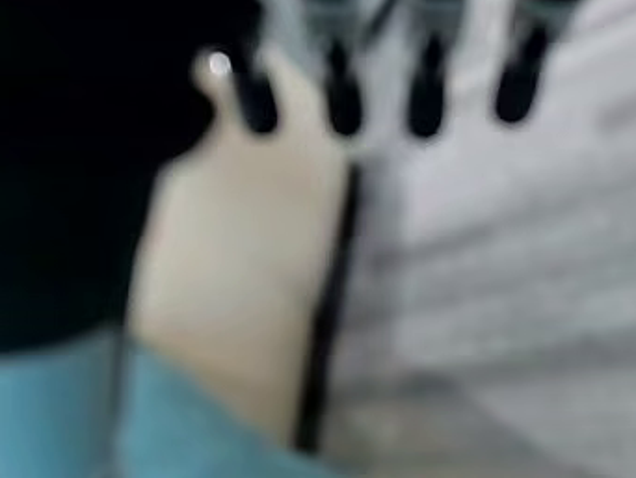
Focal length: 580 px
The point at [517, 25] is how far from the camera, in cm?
11.2 cm

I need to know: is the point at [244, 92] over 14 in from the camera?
no

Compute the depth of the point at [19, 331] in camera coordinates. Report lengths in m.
0.078 m

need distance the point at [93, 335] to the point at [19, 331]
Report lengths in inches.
0.3 in

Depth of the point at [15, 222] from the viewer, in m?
0.071 m

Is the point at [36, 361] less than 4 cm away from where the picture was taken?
no

